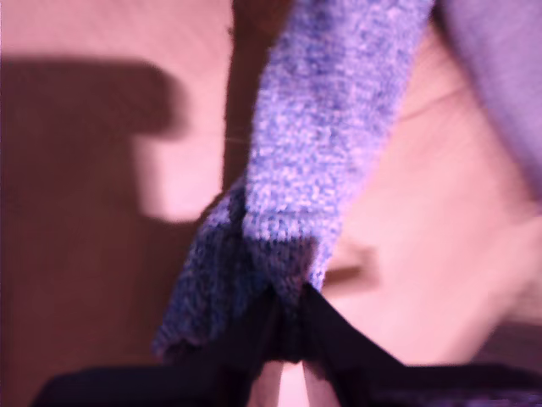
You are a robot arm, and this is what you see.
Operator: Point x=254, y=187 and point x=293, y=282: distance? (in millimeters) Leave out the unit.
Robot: 34
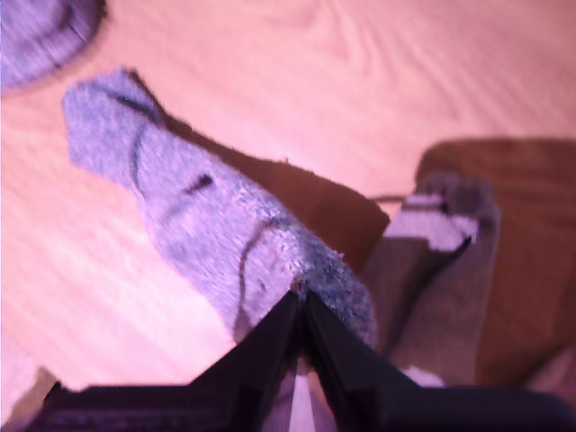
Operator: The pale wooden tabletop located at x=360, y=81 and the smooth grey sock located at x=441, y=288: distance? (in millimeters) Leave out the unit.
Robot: 129
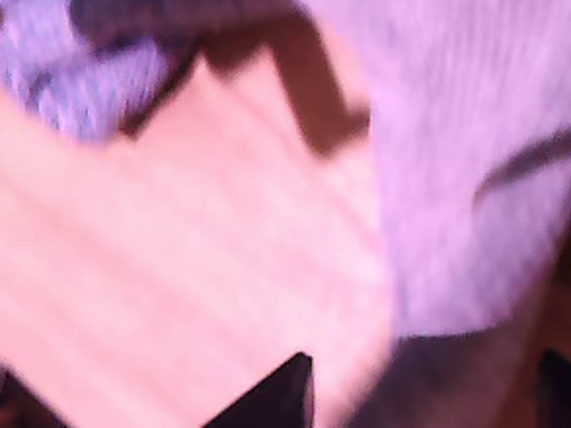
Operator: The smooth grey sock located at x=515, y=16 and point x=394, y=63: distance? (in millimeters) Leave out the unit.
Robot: 34
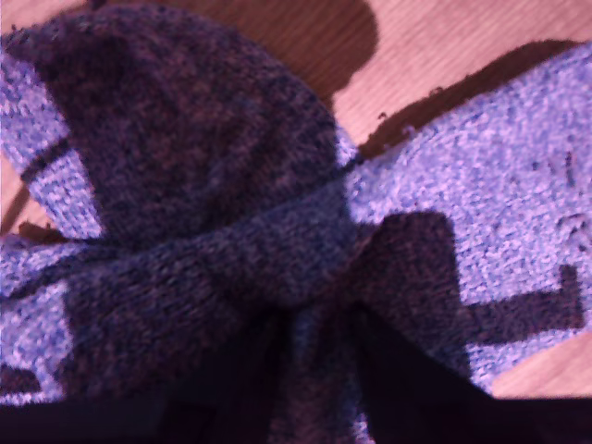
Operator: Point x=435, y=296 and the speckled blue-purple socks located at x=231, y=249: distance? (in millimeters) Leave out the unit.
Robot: 62
